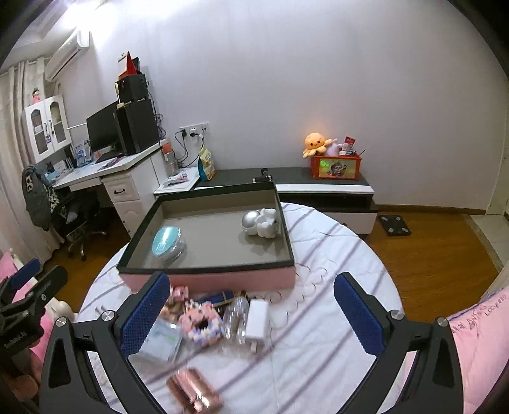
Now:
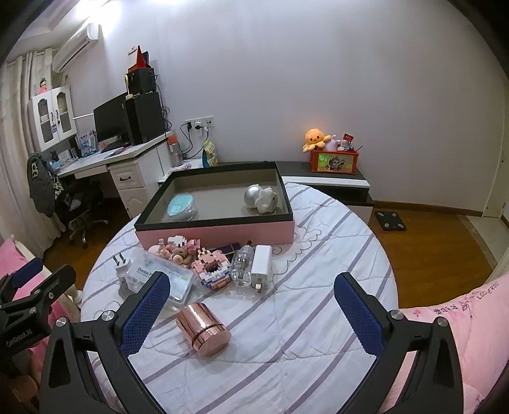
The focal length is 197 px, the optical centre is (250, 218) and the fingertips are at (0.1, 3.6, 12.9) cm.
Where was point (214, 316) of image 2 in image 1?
[205, 385]
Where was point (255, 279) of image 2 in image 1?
[250, 341]
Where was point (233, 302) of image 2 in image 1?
[226, 360]
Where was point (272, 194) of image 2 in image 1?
[273, 216]
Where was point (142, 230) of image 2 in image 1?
[126, 273]
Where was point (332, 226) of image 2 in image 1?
[339, 263]
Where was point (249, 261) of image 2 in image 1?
[243, 316]
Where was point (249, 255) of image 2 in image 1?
[243, 310]
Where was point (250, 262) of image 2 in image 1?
[244, 318]
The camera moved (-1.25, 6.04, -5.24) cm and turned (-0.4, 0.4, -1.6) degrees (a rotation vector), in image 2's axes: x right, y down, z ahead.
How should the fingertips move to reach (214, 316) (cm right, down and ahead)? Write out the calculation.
Match in image 1: (205, 385)
Lens distortion: too large to triangulate
Depth ≈ 19.8 cm
Right of the camera ≈ -4.1 cm
Down from the camera ≈ 11.0 cm
Offset = (right, down, depth) - fingertips = (-4.1, 11.0, 19.8) - (0.1, 3.6, 12.9) = (-4.2, 7.4, 6.9) cm
Between the fingers? no
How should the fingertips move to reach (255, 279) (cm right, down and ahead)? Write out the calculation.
Match in image 1: (250, 341)
Lens distortion: too large to triangulate
Depth ≈ 25.1 cm
Right of the camera ≈ 0.6 cm
Down from the camera ≈ 8.0 cm
Offset = (right, down, depth) - fingertips = (0.6, 8.0, 25.1) - (0.1, 3.6, 12.9) = (0.5, 4.4, 12.2) cm
Between the fingers? no
